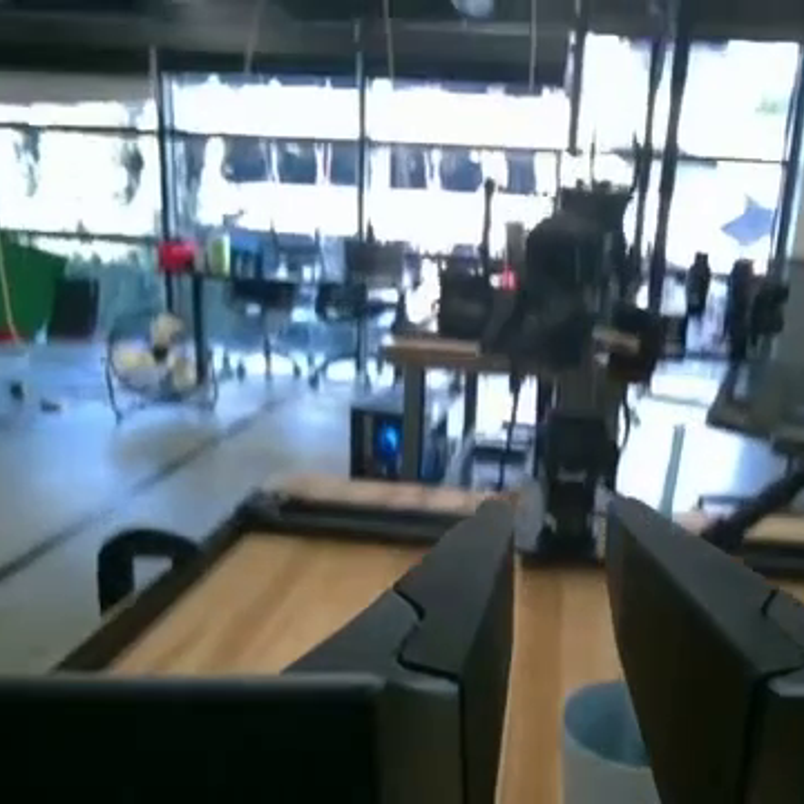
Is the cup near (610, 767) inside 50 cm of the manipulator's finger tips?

Yes.

